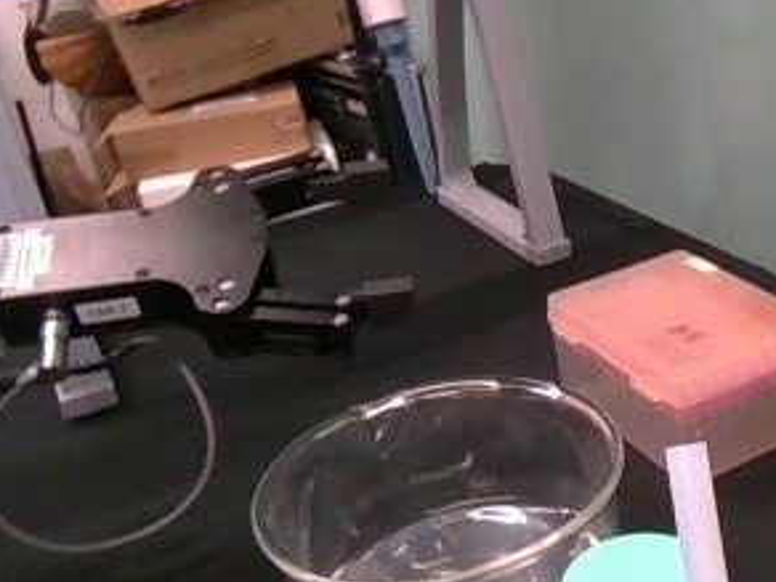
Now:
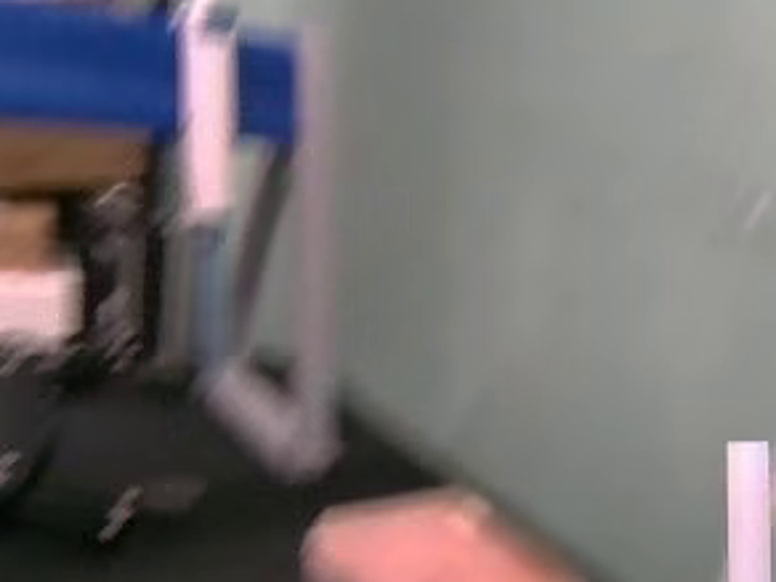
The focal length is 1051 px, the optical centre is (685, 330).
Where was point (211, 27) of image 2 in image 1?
out of view
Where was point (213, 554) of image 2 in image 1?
[464, 352]
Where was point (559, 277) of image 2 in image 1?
[764, 26]
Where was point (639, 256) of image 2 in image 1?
out of view
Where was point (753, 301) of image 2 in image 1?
out of view
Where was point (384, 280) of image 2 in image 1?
[596, 77]
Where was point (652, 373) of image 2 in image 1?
out of view
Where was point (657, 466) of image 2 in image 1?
out of view
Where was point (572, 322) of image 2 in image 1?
out of view
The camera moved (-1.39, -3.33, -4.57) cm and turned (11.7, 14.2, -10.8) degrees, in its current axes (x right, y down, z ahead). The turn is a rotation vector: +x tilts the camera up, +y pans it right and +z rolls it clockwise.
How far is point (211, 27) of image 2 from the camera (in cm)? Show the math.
Same point in image 1: out of view, so can't triangulate
Depth by eye ≈ 59.9 cm
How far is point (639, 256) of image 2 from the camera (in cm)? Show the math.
Same point in image 1: out of view, so can't triangulate
Depth by eye ≈ 99.9 cm
